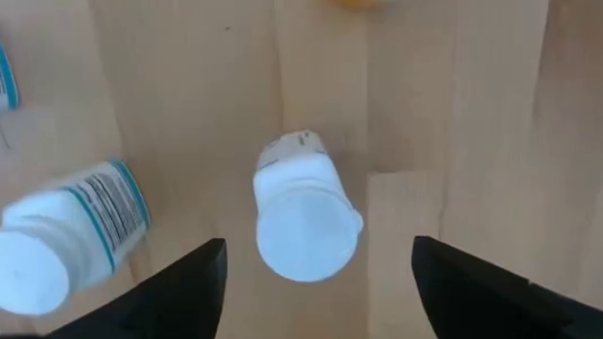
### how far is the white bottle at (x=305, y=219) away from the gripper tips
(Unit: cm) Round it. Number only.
3

